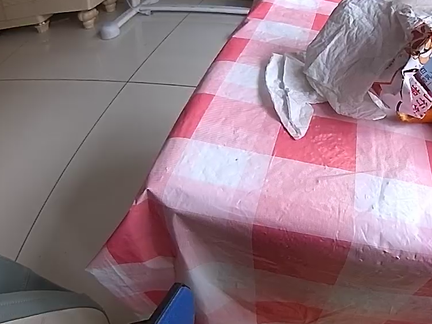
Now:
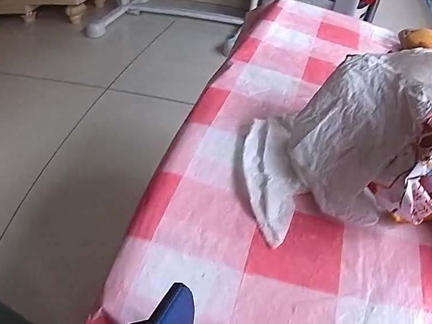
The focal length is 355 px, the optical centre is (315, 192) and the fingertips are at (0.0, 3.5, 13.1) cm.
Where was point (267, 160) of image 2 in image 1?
[286, 80]
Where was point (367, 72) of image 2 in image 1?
[364, 3]
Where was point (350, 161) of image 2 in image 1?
[356, 70]
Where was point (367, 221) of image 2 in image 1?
[376, 116]
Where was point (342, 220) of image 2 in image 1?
[354, 118]
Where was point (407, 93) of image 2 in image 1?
[398, 14]
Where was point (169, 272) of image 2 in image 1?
[207, 158]
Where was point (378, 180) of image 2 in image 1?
[381, 79]
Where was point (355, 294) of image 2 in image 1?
[371, 172]
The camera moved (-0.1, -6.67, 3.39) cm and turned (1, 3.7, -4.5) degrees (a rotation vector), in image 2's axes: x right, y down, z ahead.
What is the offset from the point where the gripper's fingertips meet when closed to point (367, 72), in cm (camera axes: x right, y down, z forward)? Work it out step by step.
Match in image 1: (364, 3)
Lens distortion: too large to triangulate
Estimated depth ≈ 23.7 cm
Right of the camera ≈ 3.7 cm
Down from the camera ≈ -8.4 cm
From the fingertips = (right, down, depth) - fingertips = (3.7, -8.4, 23.7) - (0.0, 3.5, 13.1) = (3.7, -11.9, 10.6) cm
Would the fingertips close on that exact spot? no
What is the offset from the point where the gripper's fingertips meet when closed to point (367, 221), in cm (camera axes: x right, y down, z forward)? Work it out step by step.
Match in image 1: (376, 116)
Lens distortion: small
Without the rotation = (376, 116) rotated by (-1, -3.7, 4.5) degrees = (358, 127)
Disparity in y = 127 - 221 = -94 px
Pixels from centre = 127 - 192 = -65 px
Depth = (focal length × move down - pixels from centre × move ahead) / disparity = (355 × (-6.67) - (-65) × 3.39) / (-94) = (-2367.85 - (-220.35)) / (-94) = -2147.5 / (-94) = 22.8 cm
Right of the camera = (x - centre x) × depth / focal length = (367 - 315) × 22.8 / 355 = 3.3 cm
Down from the camera = (y - centre y) × depth / focal length = (221 - 192) × 22.8 / 355 = 1.9 cm
From the fingertips = (right, down, depth) - fingertips = (3.3, 1.9, 22.8) - (0.0, 3.5, 13.1) = (3.3, -1.6, 9.7) cm
Would the fingertips close on that exact spot? no
